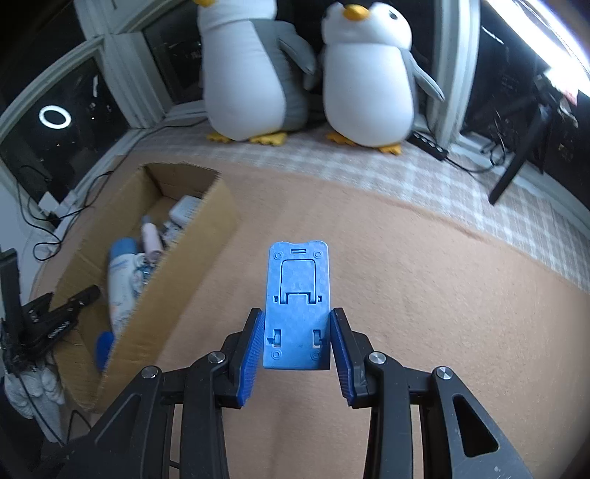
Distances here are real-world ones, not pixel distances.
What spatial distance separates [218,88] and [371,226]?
0.916 feet

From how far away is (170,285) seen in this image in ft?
0.542

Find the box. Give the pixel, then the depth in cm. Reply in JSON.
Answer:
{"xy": [173, 258], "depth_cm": 15.9}

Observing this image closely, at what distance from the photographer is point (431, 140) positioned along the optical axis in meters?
0.271

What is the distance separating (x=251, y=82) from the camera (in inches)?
9.08

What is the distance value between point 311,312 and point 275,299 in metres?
0.022

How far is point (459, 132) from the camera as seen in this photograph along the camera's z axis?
254 millimetres

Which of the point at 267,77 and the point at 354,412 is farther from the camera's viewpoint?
the point at 267,77

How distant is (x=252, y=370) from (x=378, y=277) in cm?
14.1

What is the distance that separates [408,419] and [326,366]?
0.067m

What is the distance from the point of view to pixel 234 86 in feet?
0.770

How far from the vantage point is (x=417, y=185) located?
0.772 ft

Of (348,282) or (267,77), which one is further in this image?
(267,77)

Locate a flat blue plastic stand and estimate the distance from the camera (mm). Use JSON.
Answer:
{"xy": [297, 295], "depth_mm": 126}

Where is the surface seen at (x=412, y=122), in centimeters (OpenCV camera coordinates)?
(14.8, -17.0, 22.7)

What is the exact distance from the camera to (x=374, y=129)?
23.7cm

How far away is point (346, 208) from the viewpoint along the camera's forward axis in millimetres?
229

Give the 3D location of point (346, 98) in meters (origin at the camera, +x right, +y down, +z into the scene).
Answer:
(0.059, -0.185, 0.217)

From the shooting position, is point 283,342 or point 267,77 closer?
point 283,342

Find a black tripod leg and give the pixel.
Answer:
(516,162)
